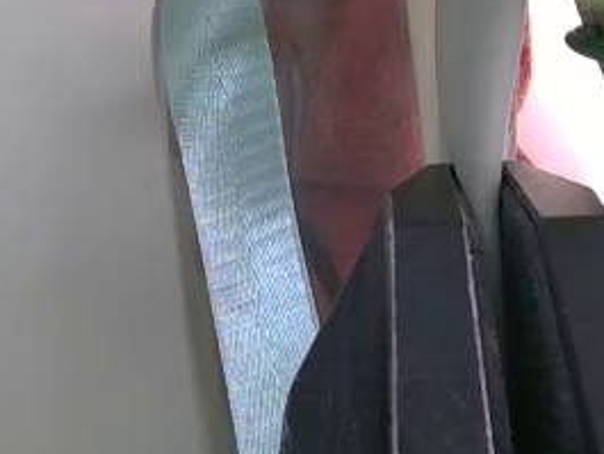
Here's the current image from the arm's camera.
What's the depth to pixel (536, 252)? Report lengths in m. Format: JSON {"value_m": 0.073}
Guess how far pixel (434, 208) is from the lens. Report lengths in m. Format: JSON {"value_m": 0.080}
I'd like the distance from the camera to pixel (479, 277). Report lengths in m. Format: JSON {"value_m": 0.074}
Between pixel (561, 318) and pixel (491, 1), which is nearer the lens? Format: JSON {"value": "pixel (561, 318)"}
